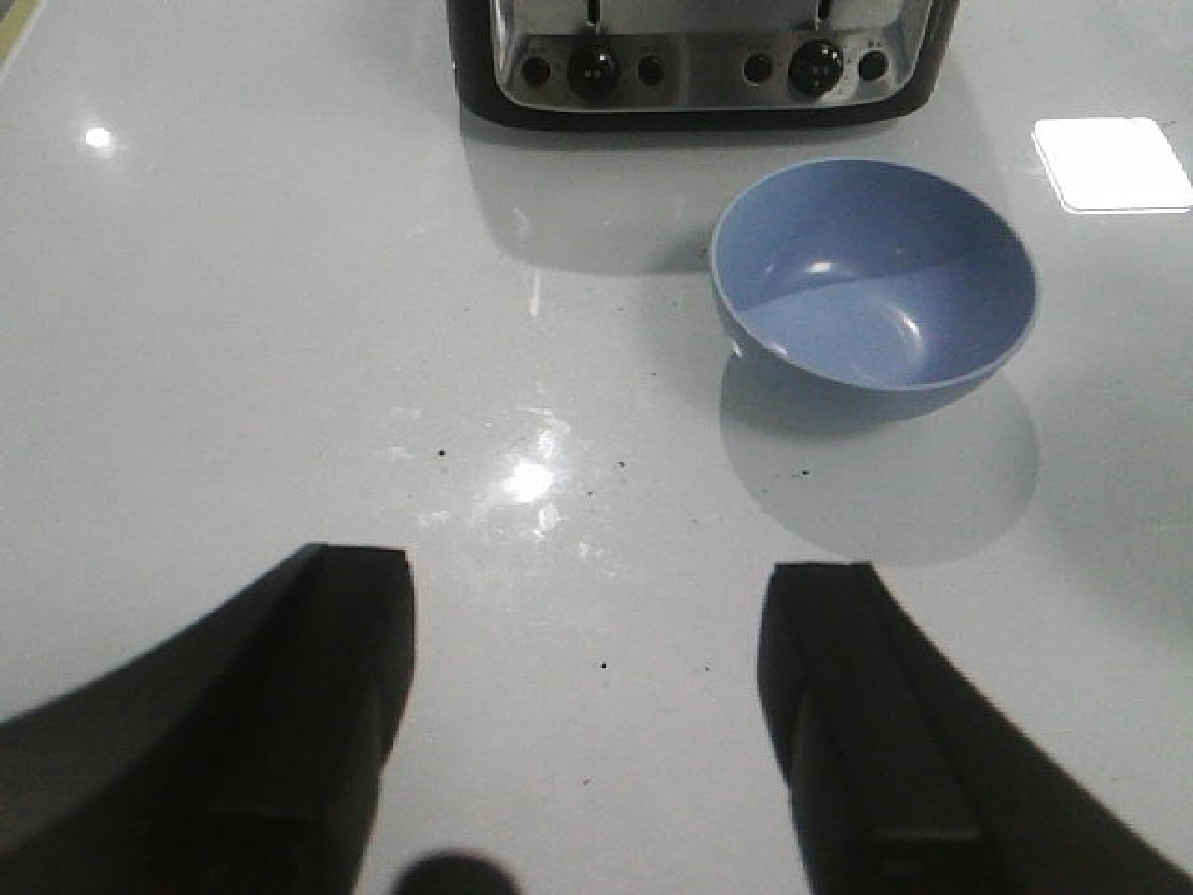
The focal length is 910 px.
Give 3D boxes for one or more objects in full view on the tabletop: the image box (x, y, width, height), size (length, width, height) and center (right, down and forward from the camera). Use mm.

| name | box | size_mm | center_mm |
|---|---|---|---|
| blue bowl | [710, 158, 326, 262] | [133, 129, 57] | [117, -61, 404] |

